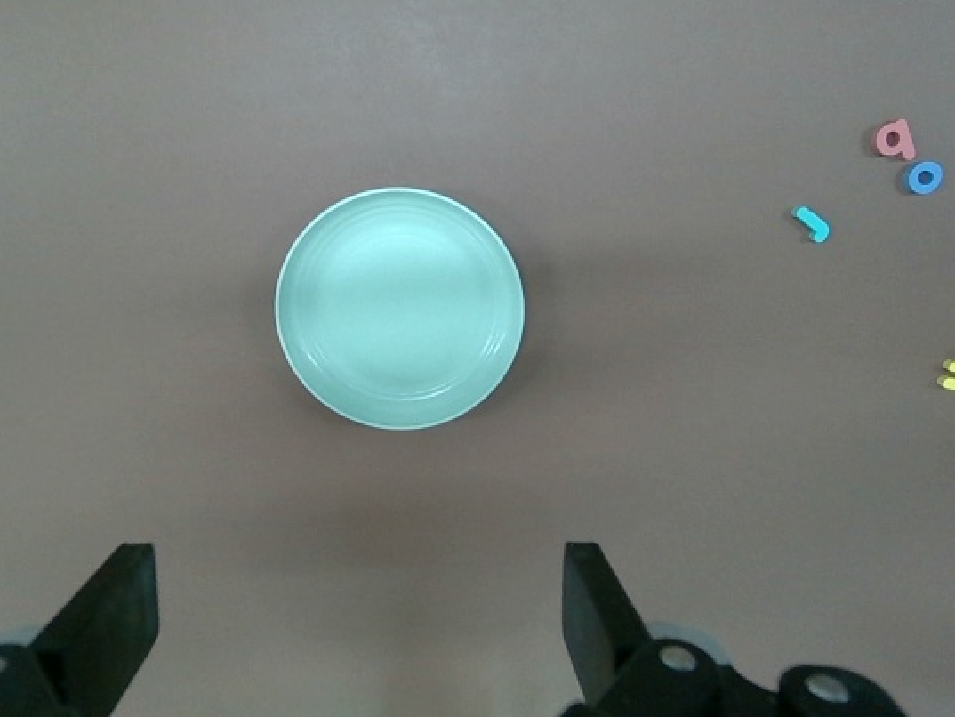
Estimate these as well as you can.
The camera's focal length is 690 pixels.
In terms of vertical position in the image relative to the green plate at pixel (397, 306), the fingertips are further down.
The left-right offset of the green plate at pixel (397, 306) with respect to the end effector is 0.3 centimetres right.
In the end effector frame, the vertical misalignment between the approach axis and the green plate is 2.0 centimetres up.
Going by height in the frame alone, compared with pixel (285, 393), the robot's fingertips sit lower.
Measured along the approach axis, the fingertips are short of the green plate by 40.4 centimetres.
